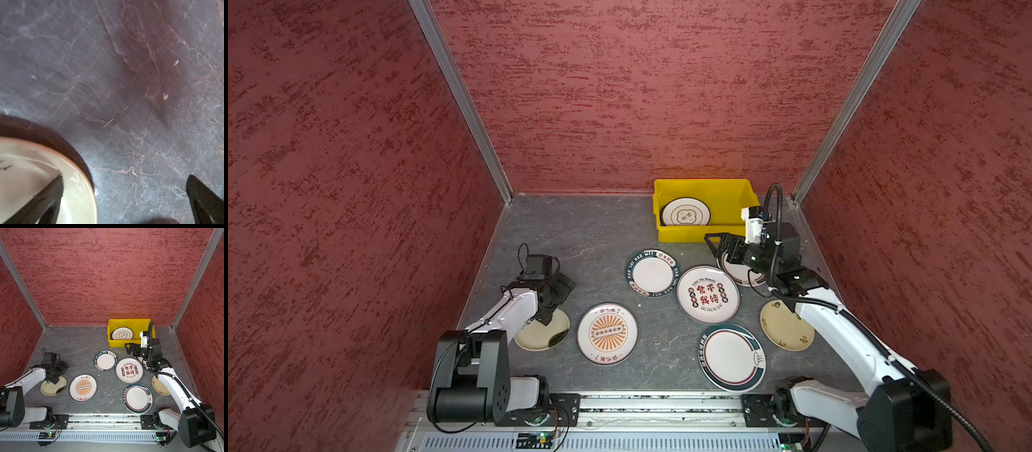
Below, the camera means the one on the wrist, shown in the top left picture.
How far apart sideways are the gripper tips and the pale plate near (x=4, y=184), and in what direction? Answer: 79 millimetres to the left
